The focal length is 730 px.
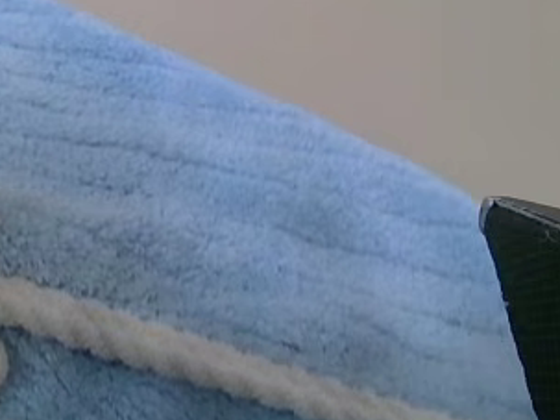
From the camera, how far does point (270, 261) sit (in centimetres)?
14.7

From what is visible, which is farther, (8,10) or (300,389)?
(8,10)

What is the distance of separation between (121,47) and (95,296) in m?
0.08

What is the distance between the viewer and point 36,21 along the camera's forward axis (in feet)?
0.61

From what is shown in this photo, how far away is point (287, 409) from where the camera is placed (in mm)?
128

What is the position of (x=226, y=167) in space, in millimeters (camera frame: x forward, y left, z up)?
(163, 12, 9)

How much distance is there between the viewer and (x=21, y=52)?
0.583 ft

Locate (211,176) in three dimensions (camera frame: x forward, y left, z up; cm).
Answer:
(16.0, 1.5, 0.7)

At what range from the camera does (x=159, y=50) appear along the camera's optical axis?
0.19 metres

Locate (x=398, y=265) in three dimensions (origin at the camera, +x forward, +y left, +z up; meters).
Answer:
(0.153, -0.023, -0.011)

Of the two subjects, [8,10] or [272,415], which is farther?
[8,10]

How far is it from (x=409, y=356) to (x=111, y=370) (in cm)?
5.4

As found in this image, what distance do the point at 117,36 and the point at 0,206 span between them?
6.5 cm

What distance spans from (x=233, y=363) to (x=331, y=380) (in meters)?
0.02

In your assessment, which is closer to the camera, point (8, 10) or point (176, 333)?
point (176, 333)

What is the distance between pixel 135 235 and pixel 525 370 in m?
0.08

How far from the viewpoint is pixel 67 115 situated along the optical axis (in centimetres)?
16.6

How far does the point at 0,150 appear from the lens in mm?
153

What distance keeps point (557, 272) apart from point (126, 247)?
3.17 inches

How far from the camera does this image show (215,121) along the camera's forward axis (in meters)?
0.17

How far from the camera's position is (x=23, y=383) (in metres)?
0.12
